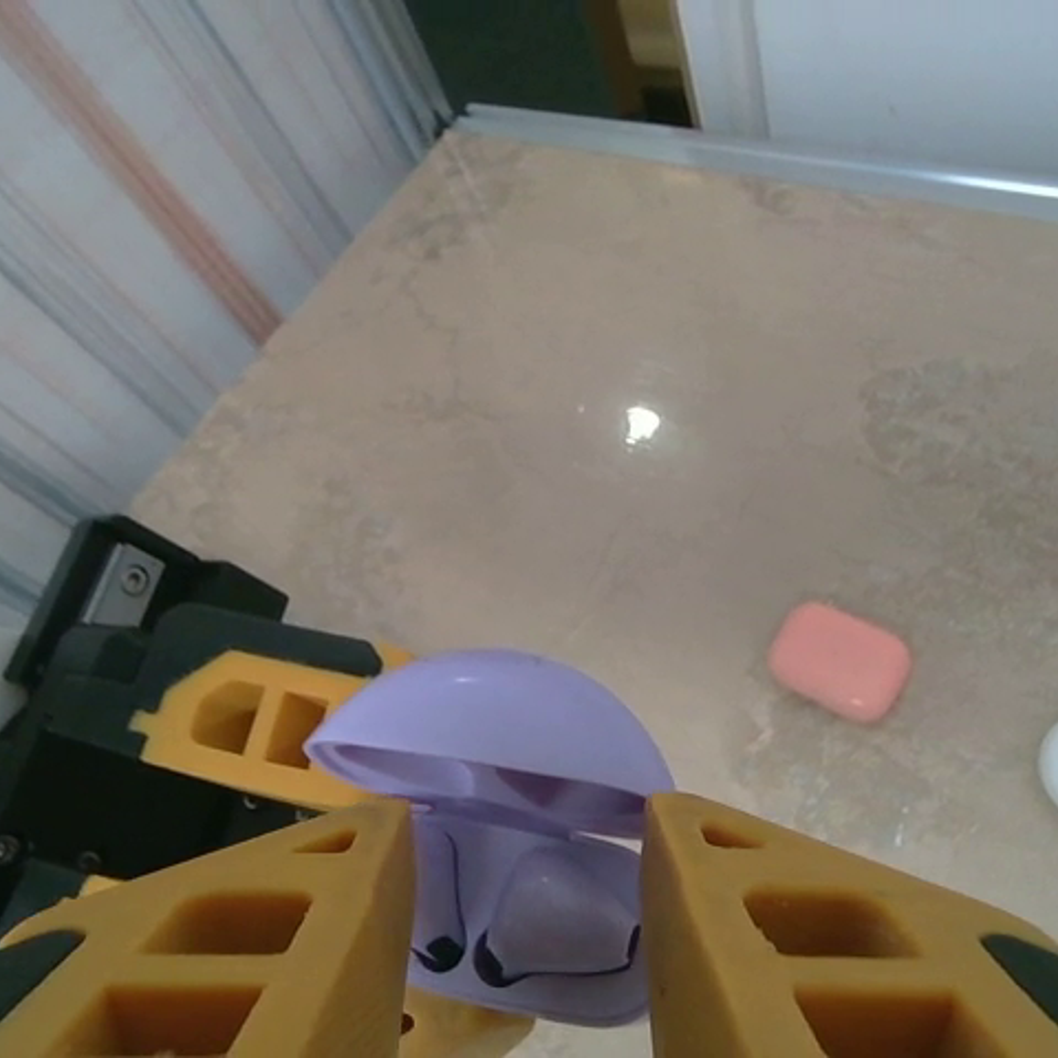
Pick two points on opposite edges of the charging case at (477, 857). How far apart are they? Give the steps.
Physical size: about 4.1 cm
Edge pixels: (461, 999), (502, 651)
Apparent size = sqrt((502 - 461)^2 + (999 - 651)^2) = 350 px
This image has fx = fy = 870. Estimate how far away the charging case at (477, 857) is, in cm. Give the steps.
Depth = focal length * physical size / apparent size = 870 * 4.1 / 350 = 10.2 cm
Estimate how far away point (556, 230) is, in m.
0.655
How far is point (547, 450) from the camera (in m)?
0.549
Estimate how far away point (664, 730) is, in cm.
43.2
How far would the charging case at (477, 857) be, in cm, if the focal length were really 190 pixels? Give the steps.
Depth = focal length * physical size / apparent size = 190 * 4.1 / 350 = 2.2 cm
